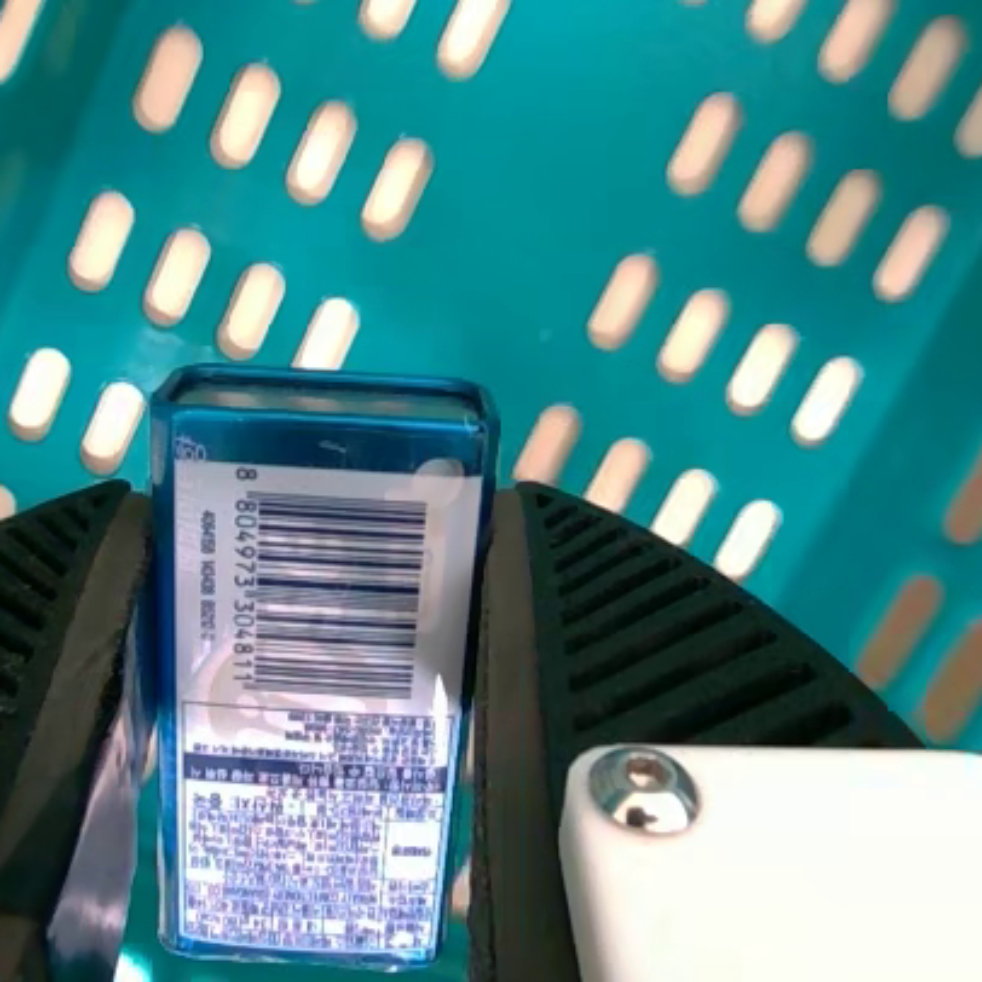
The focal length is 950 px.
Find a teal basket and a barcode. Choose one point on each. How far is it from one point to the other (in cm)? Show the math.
Teal basket: pixel (731, 160), depth ~ 20.5 cm
Barcode: pixel (339, 562), depth ~ 11.2 cm
Gap across the image ~ 11.0 cm
Depth gap = 20.5 - 11.2 = 9.3 cm
Distance = sqrt(gap across the image**2 + depth gap**2) = sqrt(11.0**2 + 9.3**2) = 14.4 cm
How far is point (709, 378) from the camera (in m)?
0.215
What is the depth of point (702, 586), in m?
0.101
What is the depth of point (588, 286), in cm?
21.0
